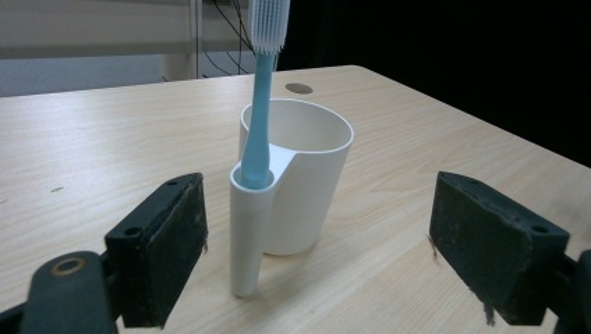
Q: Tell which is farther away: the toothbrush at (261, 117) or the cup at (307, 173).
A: The cup
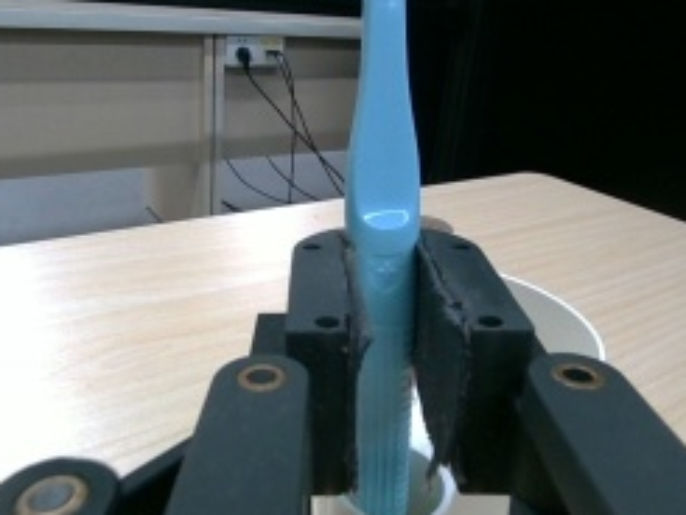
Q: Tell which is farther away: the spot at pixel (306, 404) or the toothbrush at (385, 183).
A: The toothbrush at (385, 183)
